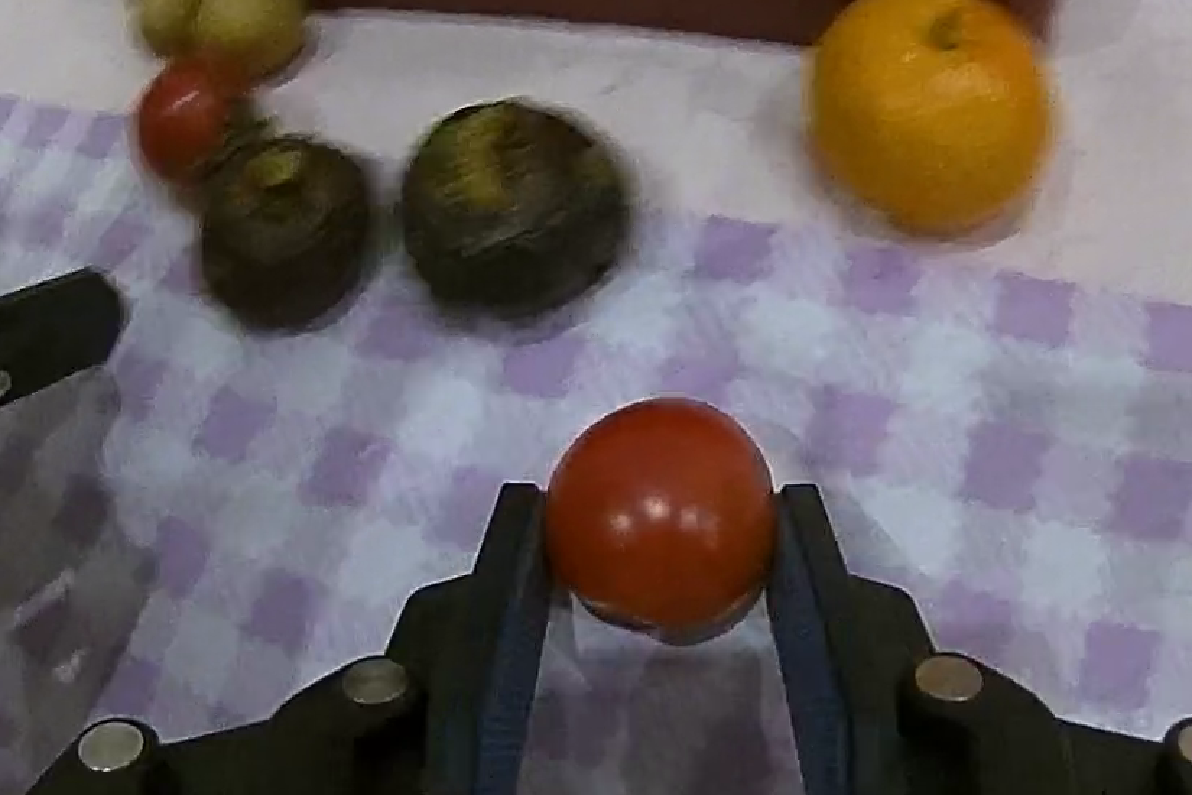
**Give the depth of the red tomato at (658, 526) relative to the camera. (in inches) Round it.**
approx. 4 inches

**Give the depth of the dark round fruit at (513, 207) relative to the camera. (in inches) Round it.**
approx. 5 inches

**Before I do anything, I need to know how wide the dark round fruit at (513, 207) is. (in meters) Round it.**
approx. 0.04 meters

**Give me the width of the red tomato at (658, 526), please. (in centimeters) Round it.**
approx. 3 centimeters

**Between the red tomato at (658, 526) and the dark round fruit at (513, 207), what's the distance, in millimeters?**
approx. 53 millimeters

